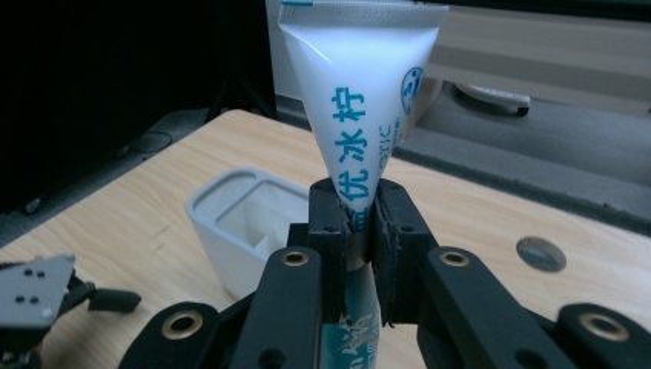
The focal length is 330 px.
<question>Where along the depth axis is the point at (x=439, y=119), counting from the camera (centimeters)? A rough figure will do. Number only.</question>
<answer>175</answer>
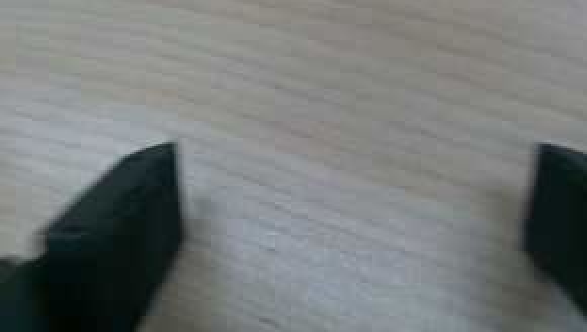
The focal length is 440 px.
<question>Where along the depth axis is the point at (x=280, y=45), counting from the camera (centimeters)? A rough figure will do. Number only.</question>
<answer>13</answer>
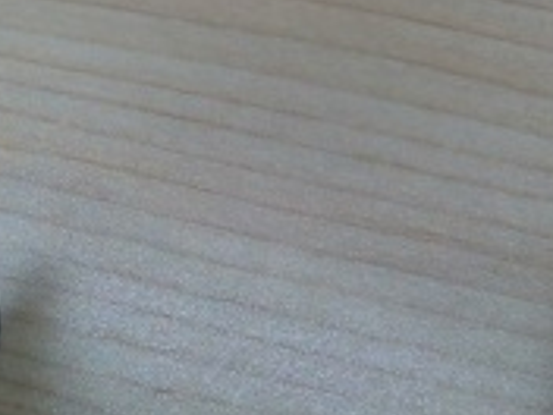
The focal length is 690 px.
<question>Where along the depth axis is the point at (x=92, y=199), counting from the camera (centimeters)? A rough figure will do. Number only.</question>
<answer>11</answer>
